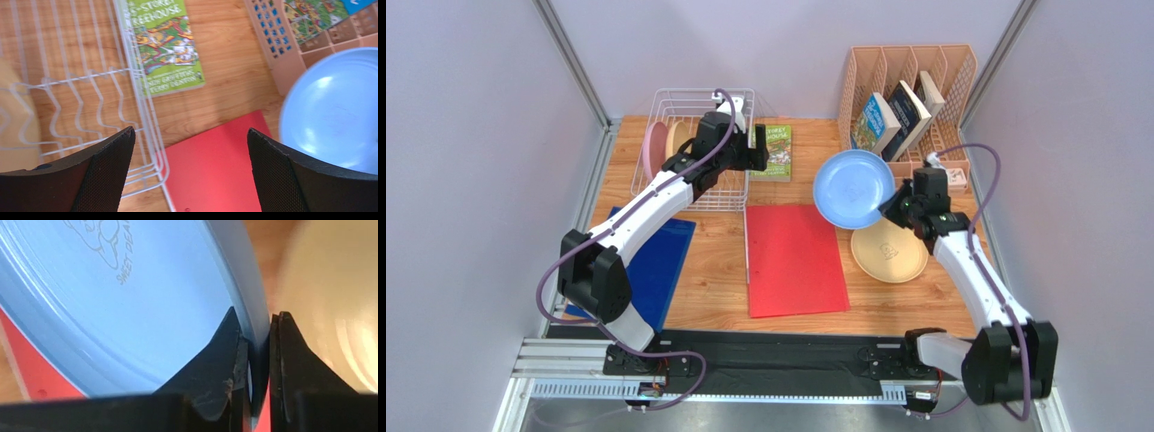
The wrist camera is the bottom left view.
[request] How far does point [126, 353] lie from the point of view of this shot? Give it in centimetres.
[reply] roughly 20.7 centimetres
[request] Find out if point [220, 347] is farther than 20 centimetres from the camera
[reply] no
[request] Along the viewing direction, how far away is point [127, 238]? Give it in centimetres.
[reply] roughly 16.2 centimetres
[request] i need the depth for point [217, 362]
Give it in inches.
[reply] roughly 3.9 inches
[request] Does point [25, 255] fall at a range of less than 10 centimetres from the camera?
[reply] no
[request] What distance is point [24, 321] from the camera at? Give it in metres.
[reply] roughly 0.231 metres
